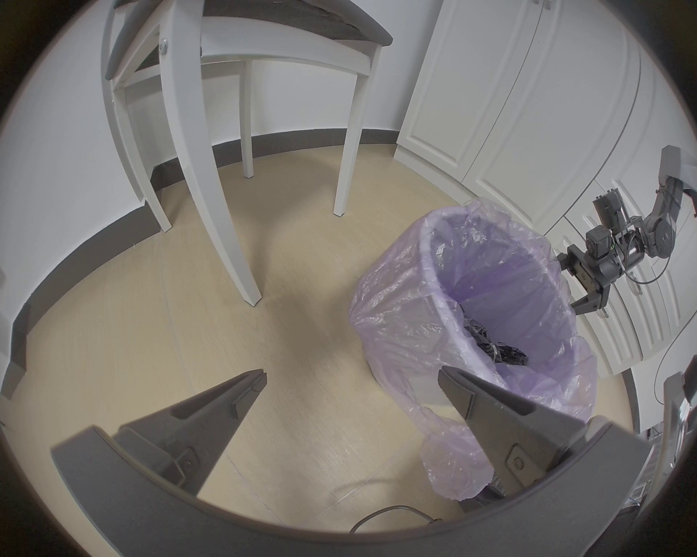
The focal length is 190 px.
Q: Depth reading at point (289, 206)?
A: around 50.8 cm
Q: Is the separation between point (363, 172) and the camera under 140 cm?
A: yes
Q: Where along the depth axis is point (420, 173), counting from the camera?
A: around 82.3 cm
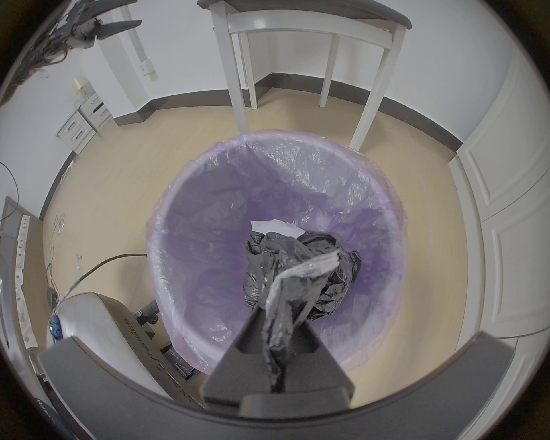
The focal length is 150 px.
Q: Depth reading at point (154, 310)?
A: around 21.0 cm
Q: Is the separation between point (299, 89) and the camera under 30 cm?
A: no
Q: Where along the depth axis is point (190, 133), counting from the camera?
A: around 55.5 cm
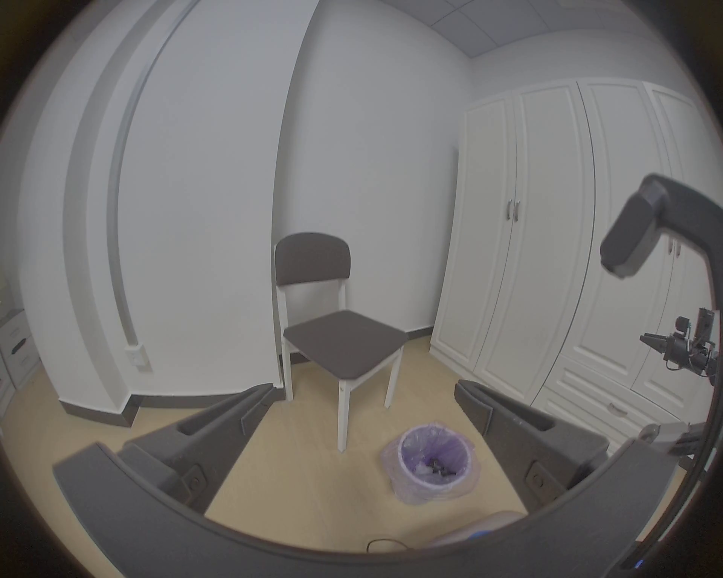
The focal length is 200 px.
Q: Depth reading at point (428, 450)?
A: around 53.9 cm
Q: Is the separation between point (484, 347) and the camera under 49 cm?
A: no
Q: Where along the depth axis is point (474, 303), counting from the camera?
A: around 105.0 cm
